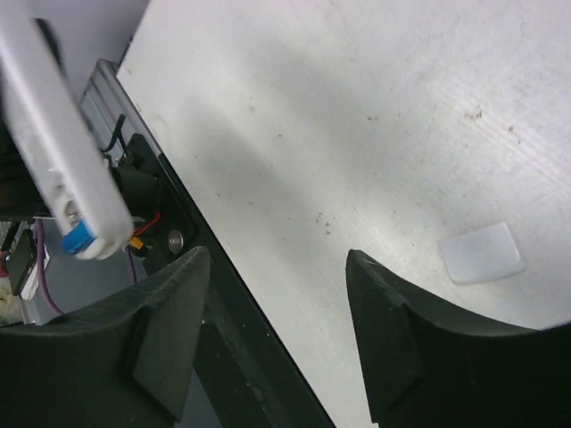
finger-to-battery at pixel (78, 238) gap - 86 mm.
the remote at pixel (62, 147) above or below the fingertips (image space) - Above.
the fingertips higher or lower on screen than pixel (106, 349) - Higher.
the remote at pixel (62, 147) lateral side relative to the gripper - Left.
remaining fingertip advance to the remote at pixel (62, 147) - 18 mm.
